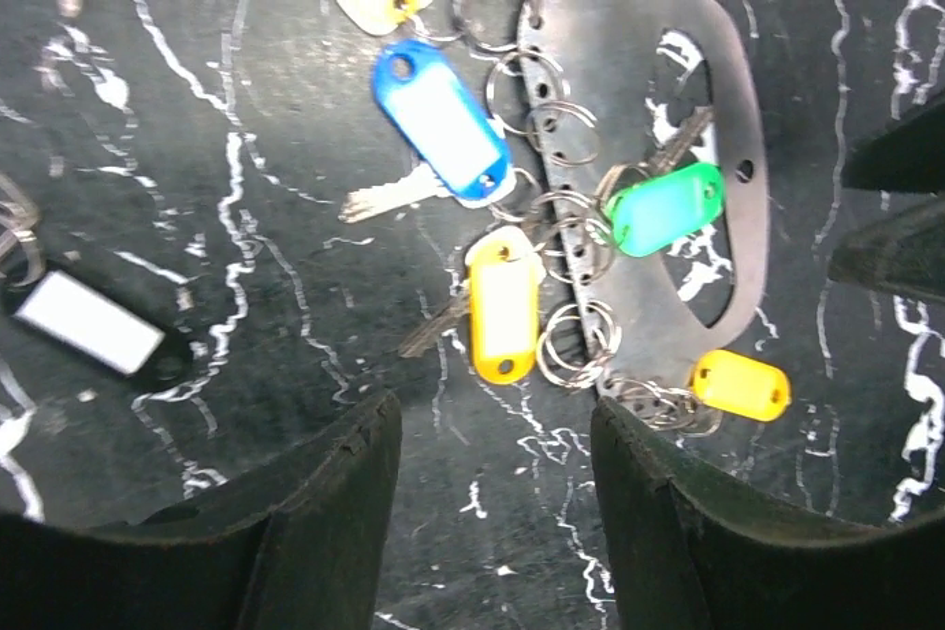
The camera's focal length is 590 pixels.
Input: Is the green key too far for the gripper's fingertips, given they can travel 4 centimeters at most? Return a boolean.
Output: true
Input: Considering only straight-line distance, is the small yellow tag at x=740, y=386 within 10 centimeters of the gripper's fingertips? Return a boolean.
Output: false
